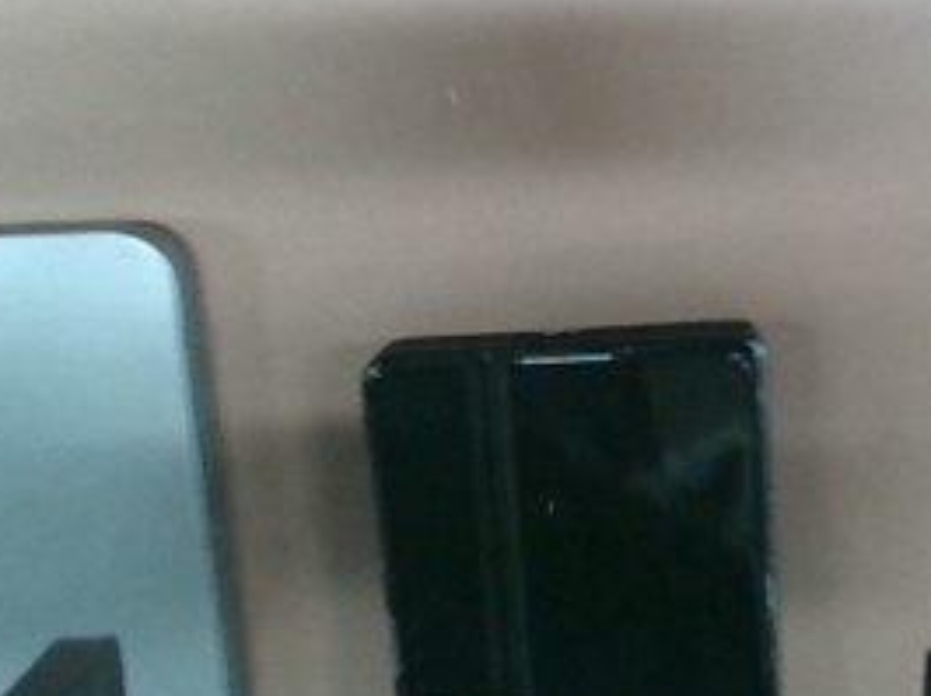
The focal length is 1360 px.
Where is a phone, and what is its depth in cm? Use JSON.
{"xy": [575, 641], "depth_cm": 24.2}
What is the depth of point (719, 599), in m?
0.24
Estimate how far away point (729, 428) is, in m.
0.23
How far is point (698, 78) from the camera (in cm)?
23.6
